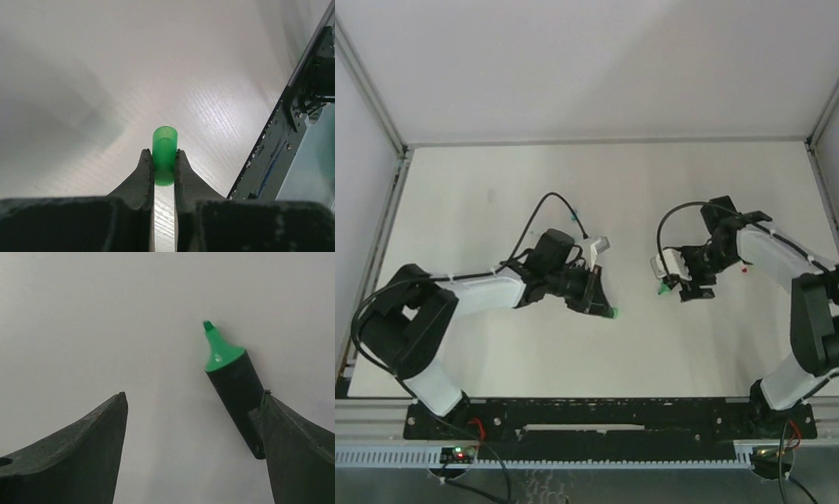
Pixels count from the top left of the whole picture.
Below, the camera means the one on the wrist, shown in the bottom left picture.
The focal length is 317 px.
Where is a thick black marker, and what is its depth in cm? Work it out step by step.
Pixel: (237, 391)
Edges: (219, 397), (258, 378)
Apparent span = √((258 - 219)² + (397 - 378)²) = 43 px
Real span ≈ 2.7 cm
Distance from the camera = focal length · real span / apparent span = 317 · 2.7 / 43 = 19.9 cm
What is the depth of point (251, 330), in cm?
19.9
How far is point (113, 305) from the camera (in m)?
0.182
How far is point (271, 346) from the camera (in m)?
0.204
